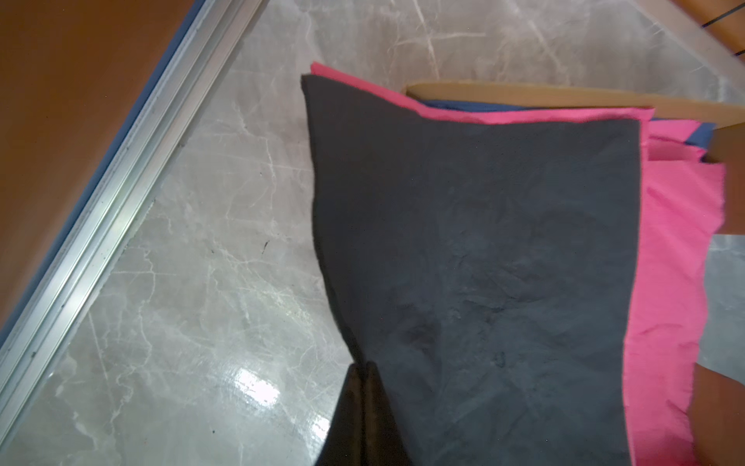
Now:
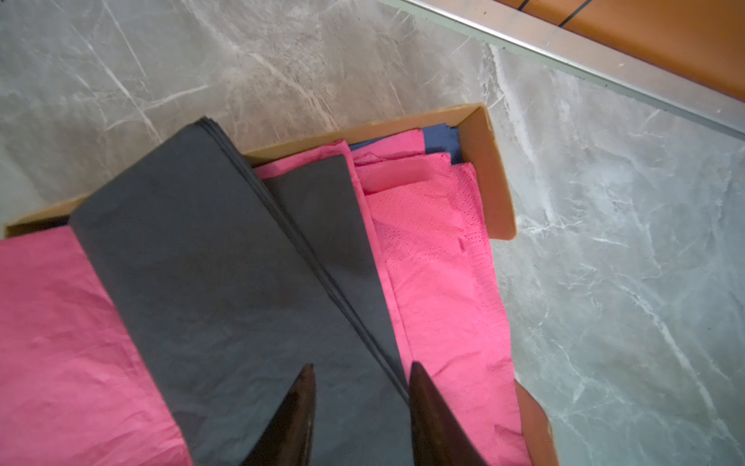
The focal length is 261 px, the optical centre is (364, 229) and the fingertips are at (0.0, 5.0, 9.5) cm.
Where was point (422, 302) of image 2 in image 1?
[653, 266]
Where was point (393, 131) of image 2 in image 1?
[674, 115]
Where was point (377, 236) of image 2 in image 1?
[645, 198]
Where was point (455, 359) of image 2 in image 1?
[662, 325]
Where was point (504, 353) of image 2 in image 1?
[696, 336]
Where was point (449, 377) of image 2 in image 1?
[650, 339]
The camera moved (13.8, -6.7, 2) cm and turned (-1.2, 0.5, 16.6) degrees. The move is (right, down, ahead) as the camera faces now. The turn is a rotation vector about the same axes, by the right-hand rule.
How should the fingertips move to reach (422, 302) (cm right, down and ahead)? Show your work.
Same point in image 1: (653, 266)
Lens distortion: small
Corrected for the turn = (653, 266) rotated by (1.2, -0.5, -16.6) degrees = (646, 177)
Shift in x = 646 - 422 = 224 px
Pixels from centre = 646 - 364 = 282 px
Depth = (focal length * move right - pixels from centre * move ahead) / shift = (261 * 13.8 - 282 * 2) / 224 = (3601.8 - 564) / 224 = 3037.8 / 224 = 13.6 cm
Right of the camera ≈ 3.0 cm
Down from the camera ≈ 3.6 cm
From the fingertips = (right, down, depth) - fingertips = (3.0, 3.6, 13.6) - (0.0, 5.0, 9.5) = (3.0, -1.4, 4.1) cm
Would closing now pinch that exact spot? no
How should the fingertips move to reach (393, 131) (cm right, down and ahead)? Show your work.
Same point in image 1: (674, 115)
Lens distortion: small
Corrected for the turn = (674, 115) rotated by (1.2, -0.5, -16.6) degrees = (626, 25)
Shift in x = 626 - 393 = 233 px
Pixels from centre = 626 - 364 = 262 px
Depth = (focal length * move right - pixels from centre * move ahead) / shift = (261 * 13.8 - 262 * 2) / 233 = (3601.8 - 524) / 233 = 3077.8 / 233 = 13.2 cm
Right of the camera ≈ 1.5 cm
Down from the camera ≈ -4.6 cm
From the fingertips = (right, down, depth) - fingertips = (1.5, -4.6, 13.2) - (0.0, 5.0, 9.5) = (1.5, -9.6, 3.7) cm
Would closing now pinch that exact spot? no
